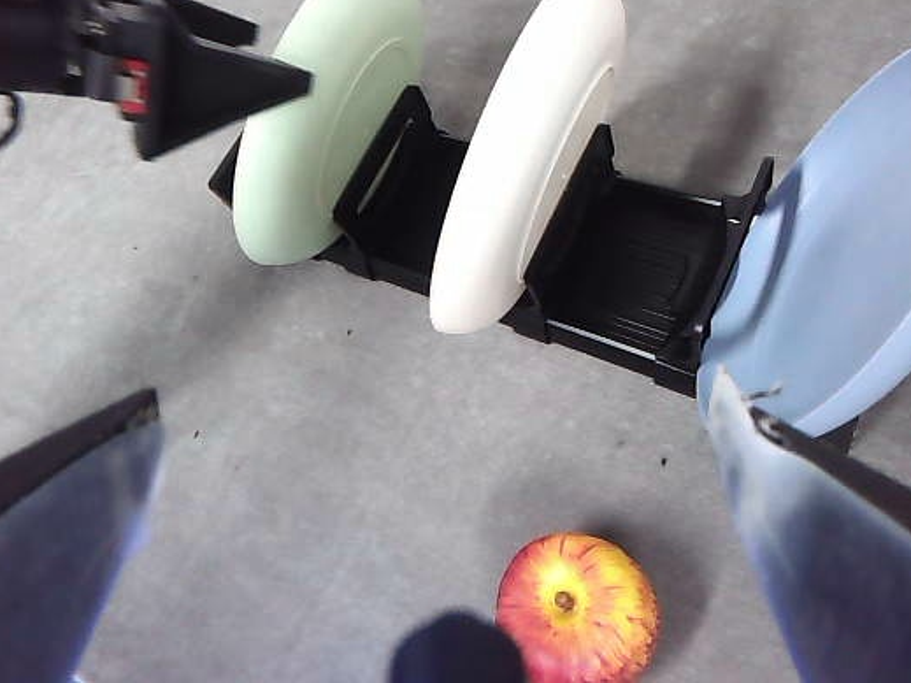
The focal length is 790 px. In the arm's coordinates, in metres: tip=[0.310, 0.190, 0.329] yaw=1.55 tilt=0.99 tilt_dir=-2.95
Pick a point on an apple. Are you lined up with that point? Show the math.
Apple: pixel (580, 608)
Going straight down, the gripper lands at: (618, 641)
Gap right in the picture ≈ -0.015 m
Gap up in the picture ≈ 0.013 m
Picture right, in the arm's axes = (cos(yaw), sin(yaw)) = (cos(1.55), sin(1.55)) = (0.021, 1.000)
Picture up, in the arm's axes = (-sin(yaw), cos(yaw)) = (-1.000, 0.021)
Move = gap right × picture right + gap up × picture up = -0.015 × (0.021, 1.000) + 0.013 × (-1.000, 0.021) = (-0.013, -0.015) m
New position = tip + move = (0.310, 0.190) + (-0.013, -0.015) = (0.297, 0.175) m
Length of the move = √((-0.013)² + (-0.015)²) = 0.01985 m
Lined up (within 0.02 m)? 0.01985 < 0.02, so yes
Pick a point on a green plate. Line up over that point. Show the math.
Green plate: pixel (334, 104)
Going straight down, the gripper lands at: (618, 641)
Gap right in the picture ≈ -0.110 m
Gap up in the picture ≈ 0.247 m
Picture right, in the arm's axes = (cos(yaw), sin(yaw)) = (cos(1.55), sin(1.55)) = (0.021, 1.000)
Picture up, in the arm's axes = (-sin(yaw), cos(yaw)) = (-1.000, 0.021)
Move = gap right × picture right + gap up × picture up = -0.110 × (0.021, 1.000) + 0.247 × (-1.000, 0.021) = (-0.249, -0.105) m
New position = tip + move = (0.310, 0.190) + (-0.249, -0.105) = (0.061, 0.085) m
Length of the move = √((-0.249)² + (-0.105)²) = 0.270 m
Lined up before the move (within 0.02 m)? 0.270 ≥ 0.02, so no
